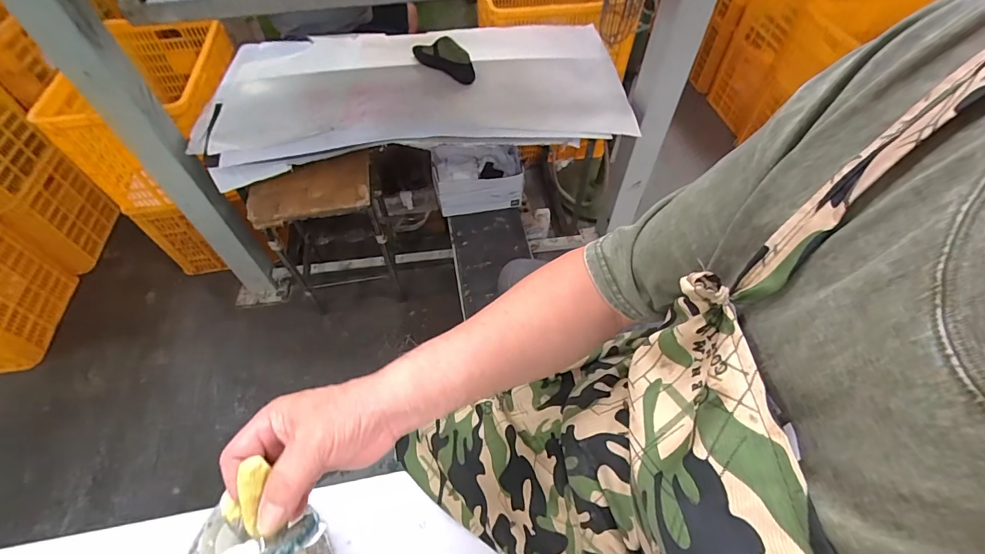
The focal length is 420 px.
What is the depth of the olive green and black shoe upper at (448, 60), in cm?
122.9
